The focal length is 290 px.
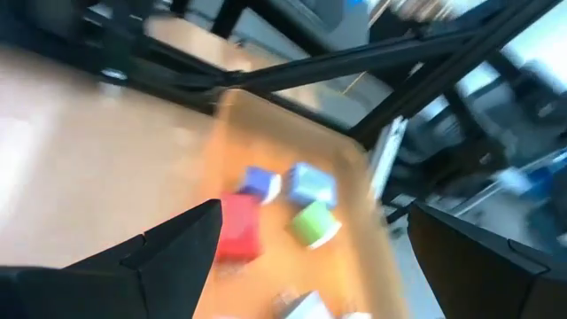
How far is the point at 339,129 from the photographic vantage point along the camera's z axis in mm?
416

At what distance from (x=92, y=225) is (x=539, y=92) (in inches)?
22.76

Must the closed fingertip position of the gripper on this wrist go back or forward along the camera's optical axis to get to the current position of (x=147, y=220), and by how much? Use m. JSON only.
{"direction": "forward", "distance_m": 0.125}

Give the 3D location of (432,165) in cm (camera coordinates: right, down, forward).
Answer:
(28.3, 0.5, 55.1)

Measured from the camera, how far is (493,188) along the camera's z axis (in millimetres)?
1236

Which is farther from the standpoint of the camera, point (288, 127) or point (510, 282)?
point (288, 127)

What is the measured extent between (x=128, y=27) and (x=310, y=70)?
18.7 cm

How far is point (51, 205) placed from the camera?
20.3 centimetres

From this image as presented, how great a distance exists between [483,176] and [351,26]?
42.2 centimetres

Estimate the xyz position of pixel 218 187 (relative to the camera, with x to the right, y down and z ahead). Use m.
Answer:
(-0.065, 0.024, 0.276)

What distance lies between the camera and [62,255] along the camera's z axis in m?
0.19

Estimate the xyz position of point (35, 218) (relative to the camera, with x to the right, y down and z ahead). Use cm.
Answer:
(-17.1, 3.8, 19.4)

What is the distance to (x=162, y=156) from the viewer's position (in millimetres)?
277

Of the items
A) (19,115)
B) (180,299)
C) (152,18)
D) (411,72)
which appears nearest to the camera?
(180,299)

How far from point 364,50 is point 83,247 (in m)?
0.30

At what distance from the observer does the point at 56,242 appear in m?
0.19

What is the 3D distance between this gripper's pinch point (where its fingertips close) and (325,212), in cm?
20.2

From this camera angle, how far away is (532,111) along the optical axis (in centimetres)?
42.8

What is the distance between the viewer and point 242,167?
0.32 meters

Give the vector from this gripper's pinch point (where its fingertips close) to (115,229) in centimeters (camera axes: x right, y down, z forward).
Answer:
(-14.0, 3.2, 10.8)

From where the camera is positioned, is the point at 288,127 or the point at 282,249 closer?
the point at 282,249

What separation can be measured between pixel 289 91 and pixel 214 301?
1.131ft

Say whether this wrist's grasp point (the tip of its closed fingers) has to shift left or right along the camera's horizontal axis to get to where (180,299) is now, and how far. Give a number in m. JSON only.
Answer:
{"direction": "left", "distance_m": 0.039}

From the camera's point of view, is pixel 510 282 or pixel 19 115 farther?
pixel 19 115

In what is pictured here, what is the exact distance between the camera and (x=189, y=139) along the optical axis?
30.7 centimetres

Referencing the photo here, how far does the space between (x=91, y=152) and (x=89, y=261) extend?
219 mm

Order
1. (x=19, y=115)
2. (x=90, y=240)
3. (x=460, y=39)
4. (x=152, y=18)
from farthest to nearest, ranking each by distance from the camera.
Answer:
(x=152, y=18) > (x=460, y=39) > (x=19, y=115) > (x=90, y=240)
